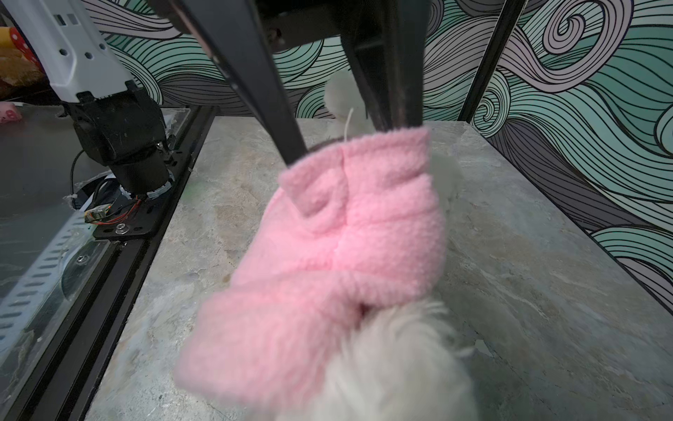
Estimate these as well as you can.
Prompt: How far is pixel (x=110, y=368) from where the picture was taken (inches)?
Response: 9.1 inches

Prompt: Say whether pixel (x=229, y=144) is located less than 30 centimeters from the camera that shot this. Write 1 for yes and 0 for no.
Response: 0

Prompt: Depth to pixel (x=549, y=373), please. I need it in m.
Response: 0.269 meters

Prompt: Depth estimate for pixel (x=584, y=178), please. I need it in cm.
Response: 47.2 centimeters

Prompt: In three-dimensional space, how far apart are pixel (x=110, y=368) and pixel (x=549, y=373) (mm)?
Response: 464 millimeters

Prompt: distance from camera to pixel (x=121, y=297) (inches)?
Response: 11.0 inches

